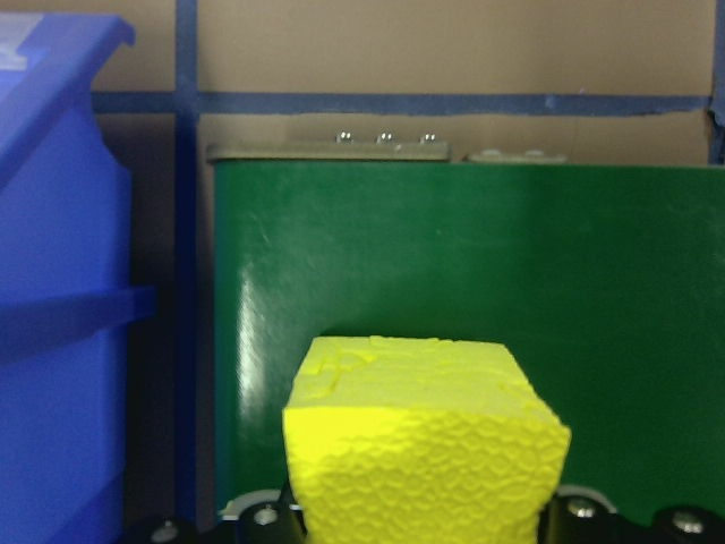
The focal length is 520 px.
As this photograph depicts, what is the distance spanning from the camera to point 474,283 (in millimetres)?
174

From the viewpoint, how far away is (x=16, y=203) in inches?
6.16

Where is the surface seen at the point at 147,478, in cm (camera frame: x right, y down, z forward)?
(-10.4, 9.8, 24.9)

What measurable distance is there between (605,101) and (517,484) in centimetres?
18.1

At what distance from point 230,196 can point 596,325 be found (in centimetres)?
12.9

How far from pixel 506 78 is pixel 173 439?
226 millimetres

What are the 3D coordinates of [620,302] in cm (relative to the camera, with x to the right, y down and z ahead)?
(8.4, 1.0, 17.3)

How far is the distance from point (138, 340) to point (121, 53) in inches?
5.21

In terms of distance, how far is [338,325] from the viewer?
17.5 cm

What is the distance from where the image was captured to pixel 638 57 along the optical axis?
0.23 meters

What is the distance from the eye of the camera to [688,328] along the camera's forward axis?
17.3cm

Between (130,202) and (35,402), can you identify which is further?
(130,202)

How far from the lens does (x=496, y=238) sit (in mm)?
173

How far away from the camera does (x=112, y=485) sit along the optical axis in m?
0.23

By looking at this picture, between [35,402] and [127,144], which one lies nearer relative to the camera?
[35,402]

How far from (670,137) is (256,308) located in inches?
7.73

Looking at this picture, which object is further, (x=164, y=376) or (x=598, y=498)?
(x=164, y=376)

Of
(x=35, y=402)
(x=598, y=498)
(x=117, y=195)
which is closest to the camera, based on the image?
(x=598, y=498)

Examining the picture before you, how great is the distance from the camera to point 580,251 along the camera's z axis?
172 millimetres

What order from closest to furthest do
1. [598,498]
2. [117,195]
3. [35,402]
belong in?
1. [598,498]
2. [35,402]
3. [117,195]

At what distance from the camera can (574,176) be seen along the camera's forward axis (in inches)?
6.70

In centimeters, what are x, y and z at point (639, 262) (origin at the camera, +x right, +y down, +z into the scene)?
(9.0, -0.3, 17.2)
